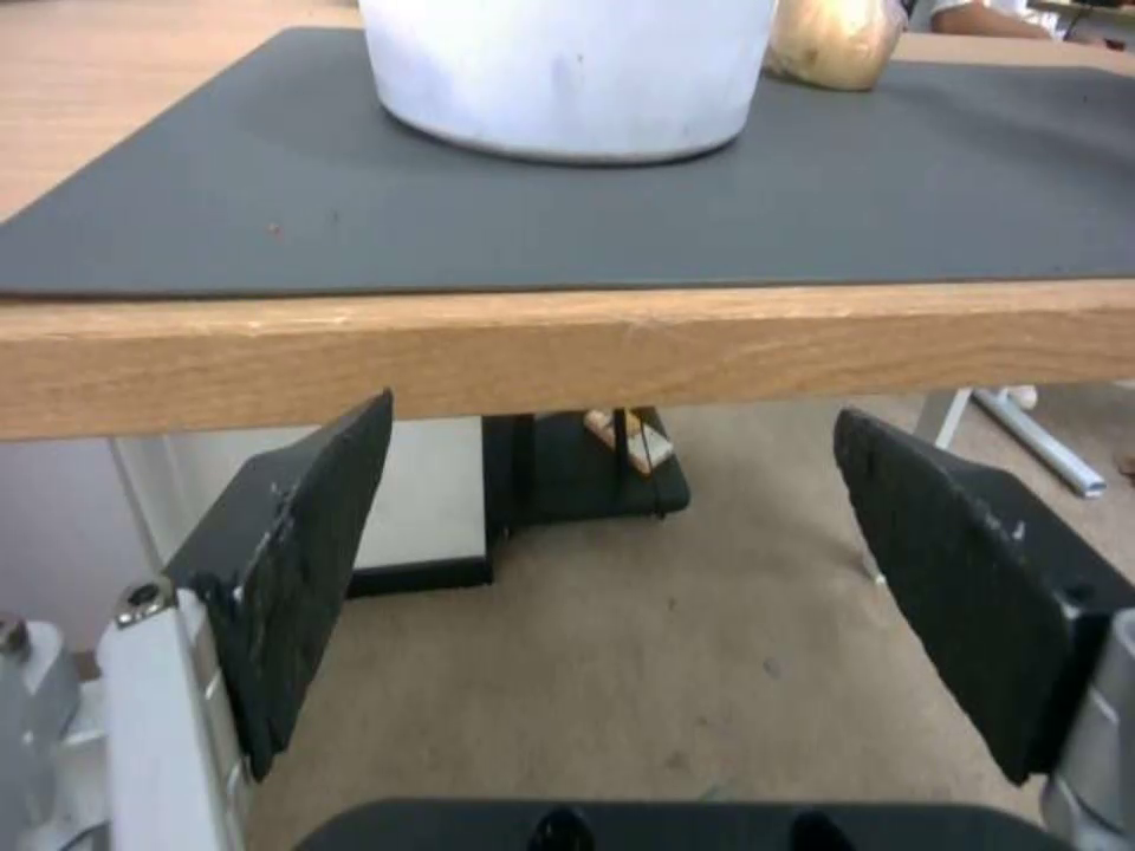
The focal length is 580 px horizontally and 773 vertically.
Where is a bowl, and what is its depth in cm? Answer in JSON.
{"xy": [568, 83], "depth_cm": 24.0}
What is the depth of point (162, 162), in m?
0.215
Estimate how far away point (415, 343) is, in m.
0.149
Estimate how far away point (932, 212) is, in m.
0.238
